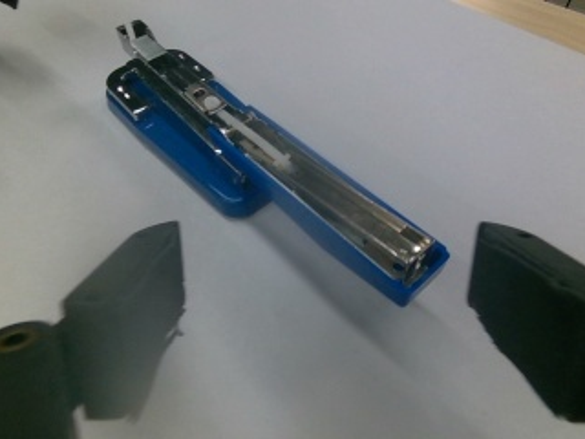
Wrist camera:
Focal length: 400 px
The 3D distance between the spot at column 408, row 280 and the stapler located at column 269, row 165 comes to 7.2 cm.
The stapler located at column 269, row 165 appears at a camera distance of 16.4 cm.
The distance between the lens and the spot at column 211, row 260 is 17.4 cm.
